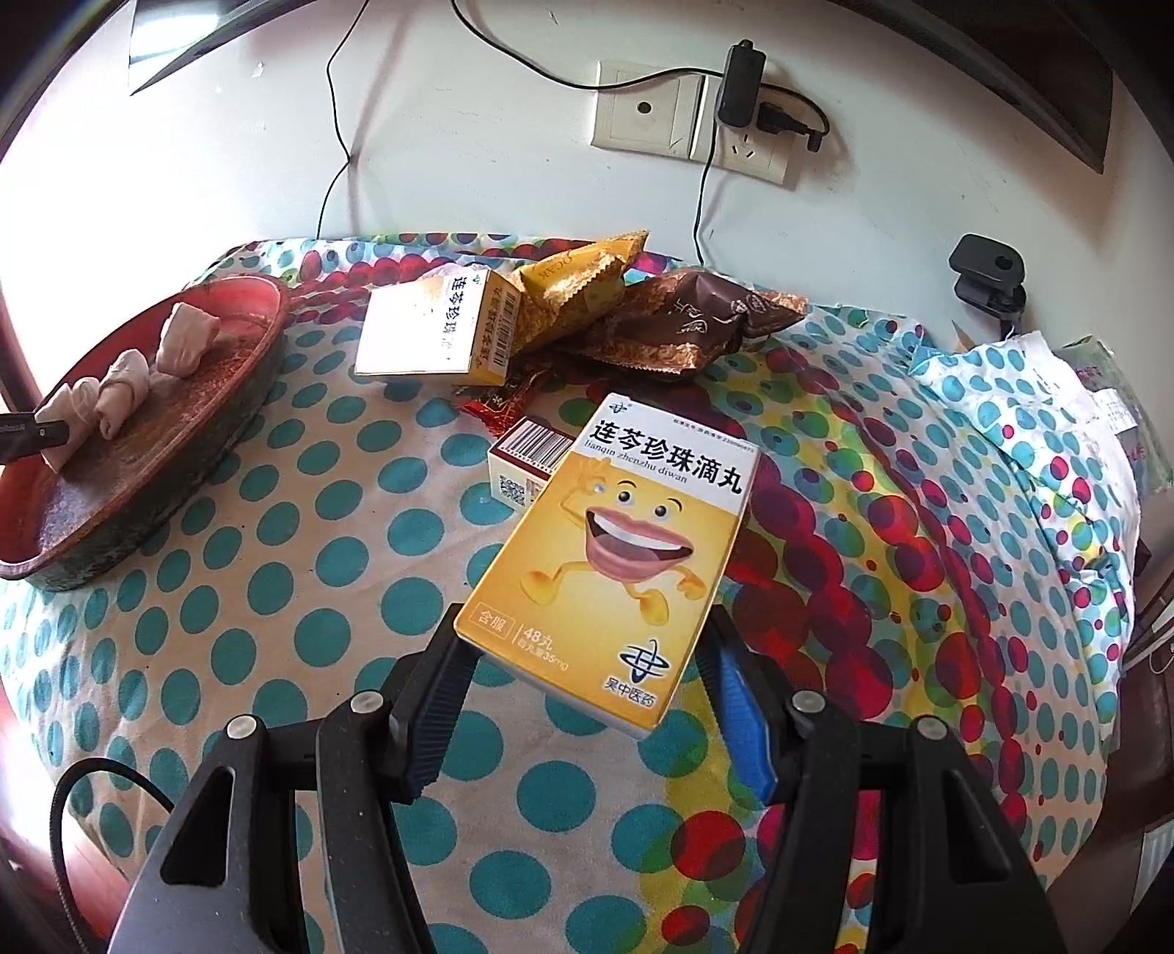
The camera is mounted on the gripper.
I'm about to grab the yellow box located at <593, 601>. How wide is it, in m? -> ~0.05 metres.
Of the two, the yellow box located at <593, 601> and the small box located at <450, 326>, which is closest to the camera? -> The yellow box.
